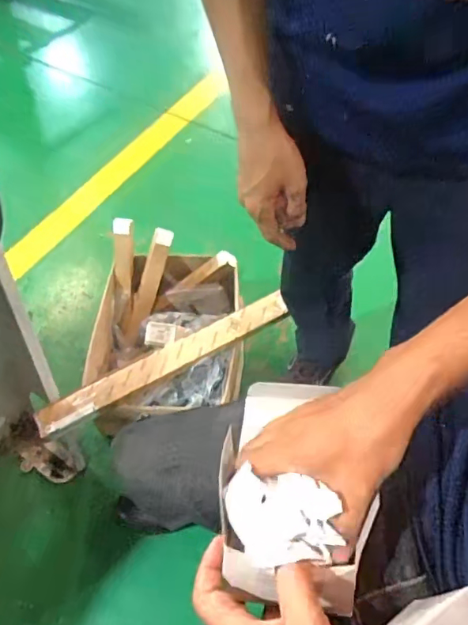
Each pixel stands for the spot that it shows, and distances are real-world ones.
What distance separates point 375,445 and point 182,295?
3.103ft

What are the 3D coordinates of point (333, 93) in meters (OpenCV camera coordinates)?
(0.102, -0.224, 0.504)

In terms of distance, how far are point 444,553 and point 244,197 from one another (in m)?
0.39

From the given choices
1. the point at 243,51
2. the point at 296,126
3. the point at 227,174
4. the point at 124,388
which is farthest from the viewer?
the point at 227,174

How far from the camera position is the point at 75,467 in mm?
1134

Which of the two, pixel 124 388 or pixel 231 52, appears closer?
pixel 231 52

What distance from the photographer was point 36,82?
213.4 cm

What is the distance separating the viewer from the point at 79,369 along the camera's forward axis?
51.64 inches

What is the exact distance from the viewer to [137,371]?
1.05m

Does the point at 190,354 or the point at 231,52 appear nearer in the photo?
the point at 231,52

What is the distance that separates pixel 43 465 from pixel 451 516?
1020 mm

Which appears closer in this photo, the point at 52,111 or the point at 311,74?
the point at 311,74

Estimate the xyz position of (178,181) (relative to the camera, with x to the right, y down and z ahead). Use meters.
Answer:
(-0.198, -0.466, 1.751)

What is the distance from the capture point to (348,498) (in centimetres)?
35.2

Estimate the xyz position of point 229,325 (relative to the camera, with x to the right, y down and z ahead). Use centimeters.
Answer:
(-1.0, 2.9, 108.7)

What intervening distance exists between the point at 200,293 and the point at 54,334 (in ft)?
1.51

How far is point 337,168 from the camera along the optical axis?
1.986 ft

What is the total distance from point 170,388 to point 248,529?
29.38 inches

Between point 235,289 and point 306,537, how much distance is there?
0.93m

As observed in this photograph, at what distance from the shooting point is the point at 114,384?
1.02m

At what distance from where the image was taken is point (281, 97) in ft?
1.75

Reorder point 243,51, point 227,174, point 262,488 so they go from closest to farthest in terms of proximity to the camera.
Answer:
point 262,488
point 243,51
point 227,174

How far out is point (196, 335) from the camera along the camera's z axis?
108.0 cm
